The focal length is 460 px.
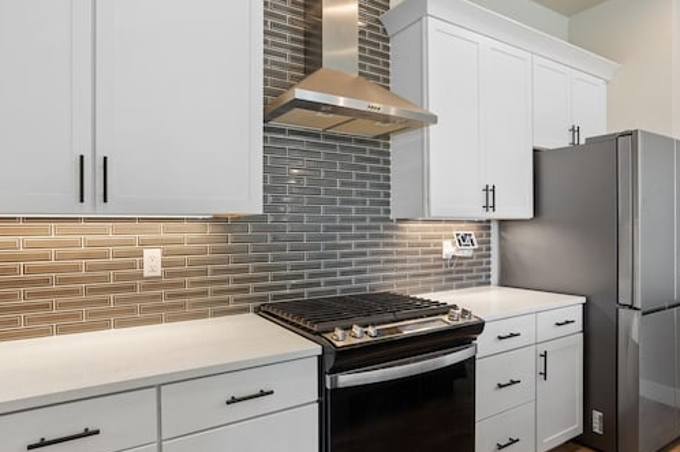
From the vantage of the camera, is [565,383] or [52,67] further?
[565,383]

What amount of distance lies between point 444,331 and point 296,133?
1197 millimetres

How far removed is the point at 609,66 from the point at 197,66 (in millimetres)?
2995

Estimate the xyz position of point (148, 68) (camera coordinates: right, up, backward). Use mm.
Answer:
(-671, 547, -1624)

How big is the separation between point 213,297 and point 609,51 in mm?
3505

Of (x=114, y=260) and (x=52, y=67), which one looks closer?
(x=52, y=67)

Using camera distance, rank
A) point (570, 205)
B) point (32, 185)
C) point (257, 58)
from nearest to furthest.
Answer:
point (32, 185) → point (257, 58) → point (570, 205)

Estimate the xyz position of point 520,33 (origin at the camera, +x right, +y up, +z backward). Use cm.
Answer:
(106, 112, -277)

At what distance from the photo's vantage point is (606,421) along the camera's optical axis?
257 cm

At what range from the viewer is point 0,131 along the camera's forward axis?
139 cm

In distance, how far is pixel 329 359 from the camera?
1598 millimetres

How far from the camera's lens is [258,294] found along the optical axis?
2.22 metres

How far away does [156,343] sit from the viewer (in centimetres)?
166

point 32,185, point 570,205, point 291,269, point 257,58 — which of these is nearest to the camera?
point 32,185

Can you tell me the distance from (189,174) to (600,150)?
7.37 feet

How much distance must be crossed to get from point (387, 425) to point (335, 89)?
1391mm

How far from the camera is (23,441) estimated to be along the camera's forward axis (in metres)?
1.15

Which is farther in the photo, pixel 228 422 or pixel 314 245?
pixel 314 245

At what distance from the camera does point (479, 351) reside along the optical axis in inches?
85.0

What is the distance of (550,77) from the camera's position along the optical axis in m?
3.02

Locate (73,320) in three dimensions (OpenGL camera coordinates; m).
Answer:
(-1.05, -0.37, -1.78)

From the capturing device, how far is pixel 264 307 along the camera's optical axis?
2144mm

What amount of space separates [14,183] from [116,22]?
0.63m
